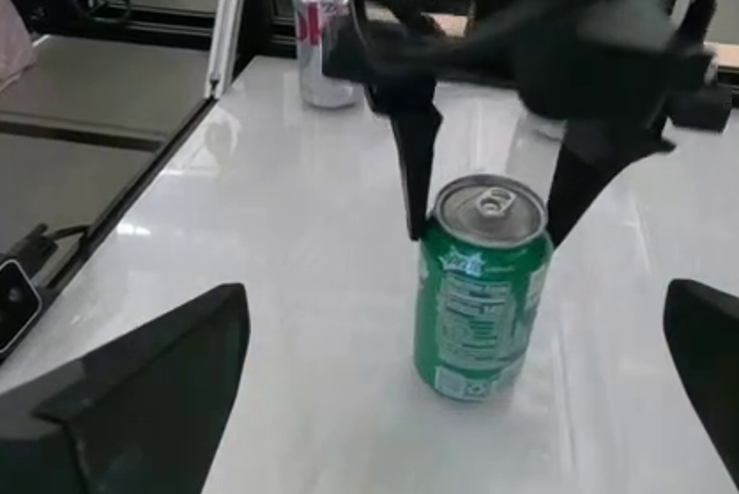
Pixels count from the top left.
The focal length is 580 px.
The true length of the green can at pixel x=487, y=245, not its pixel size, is 5.0 inches.
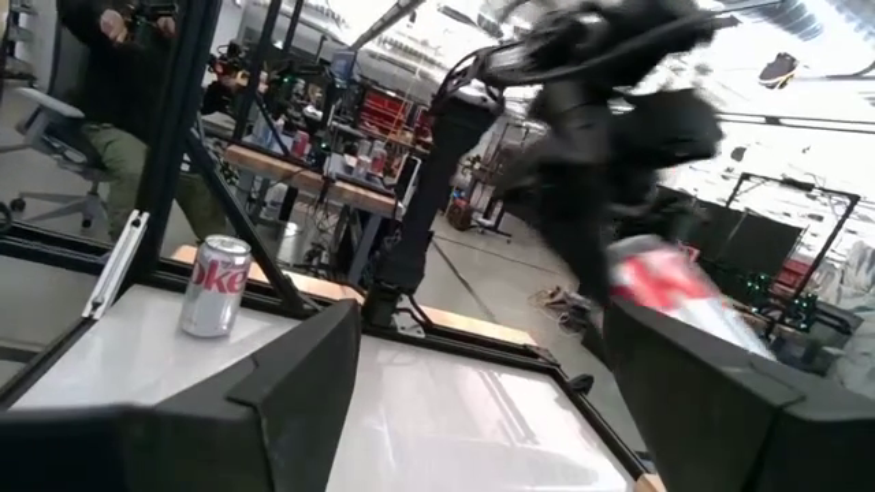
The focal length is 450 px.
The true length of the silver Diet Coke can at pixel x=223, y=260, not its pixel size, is 5.1 inches.
